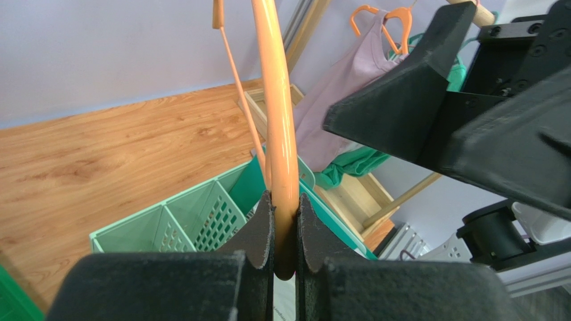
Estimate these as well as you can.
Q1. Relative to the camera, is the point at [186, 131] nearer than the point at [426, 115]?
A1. No

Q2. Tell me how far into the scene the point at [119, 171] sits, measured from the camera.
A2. ~63.9 cm

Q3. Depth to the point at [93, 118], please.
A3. ~68.7 cm

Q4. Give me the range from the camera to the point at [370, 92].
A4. ~14.7 cm

